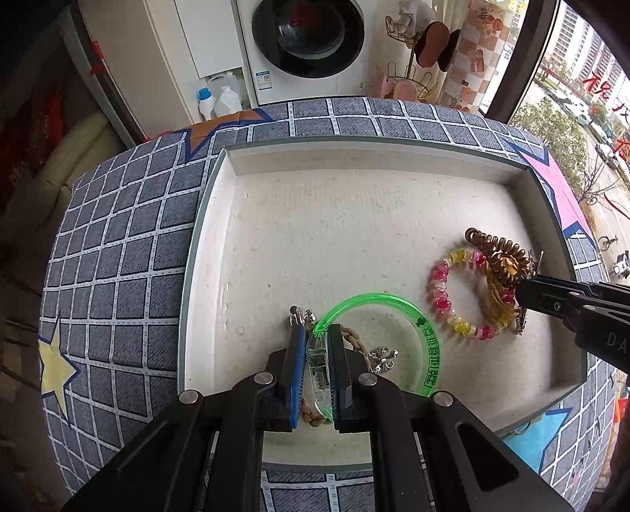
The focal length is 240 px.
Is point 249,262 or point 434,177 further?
point 434,177

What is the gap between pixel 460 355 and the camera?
13.1 cm

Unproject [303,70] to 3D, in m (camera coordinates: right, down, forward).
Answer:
(-0.063, -0.888, 0.816)

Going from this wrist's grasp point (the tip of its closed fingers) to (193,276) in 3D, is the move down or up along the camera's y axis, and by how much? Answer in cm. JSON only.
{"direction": "up", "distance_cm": 3.1}

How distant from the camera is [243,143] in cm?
16.4

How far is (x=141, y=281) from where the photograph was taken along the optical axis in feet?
0.53

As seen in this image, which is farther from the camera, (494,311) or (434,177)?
(434,177)

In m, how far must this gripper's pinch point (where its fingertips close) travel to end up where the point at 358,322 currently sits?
0.03

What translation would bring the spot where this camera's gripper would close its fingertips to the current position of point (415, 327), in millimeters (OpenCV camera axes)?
(59, 0, 4)

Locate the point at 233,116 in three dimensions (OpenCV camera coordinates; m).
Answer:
(-0.095, -0.173, 0.223)

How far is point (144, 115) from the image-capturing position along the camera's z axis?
0.63 metres

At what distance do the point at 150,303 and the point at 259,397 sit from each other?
0.461 ft

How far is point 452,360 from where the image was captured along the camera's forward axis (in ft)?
0.43

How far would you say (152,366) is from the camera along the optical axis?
0.14 metres

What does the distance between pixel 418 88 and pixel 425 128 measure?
114.0cm

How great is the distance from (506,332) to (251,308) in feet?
0.60

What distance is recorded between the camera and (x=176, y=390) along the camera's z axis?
0.13 m

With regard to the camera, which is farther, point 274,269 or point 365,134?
point 365,134

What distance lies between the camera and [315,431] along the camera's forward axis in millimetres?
121

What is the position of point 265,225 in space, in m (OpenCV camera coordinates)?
(-0.037, -0.032, 0.171)

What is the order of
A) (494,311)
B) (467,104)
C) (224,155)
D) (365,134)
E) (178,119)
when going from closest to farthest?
(494,311) < (224,155) < (365,134) < (467,104) < (178,119)

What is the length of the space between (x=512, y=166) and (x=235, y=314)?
0.27 meters

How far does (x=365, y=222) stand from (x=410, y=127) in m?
0.14

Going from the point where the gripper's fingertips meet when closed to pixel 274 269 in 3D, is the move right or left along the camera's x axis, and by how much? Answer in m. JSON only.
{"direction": "left", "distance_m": 0.028}

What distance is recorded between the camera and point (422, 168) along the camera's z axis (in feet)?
0.60

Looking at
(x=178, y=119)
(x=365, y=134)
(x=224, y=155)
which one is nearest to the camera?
(x=224, y=155)

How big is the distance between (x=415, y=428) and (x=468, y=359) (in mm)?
95
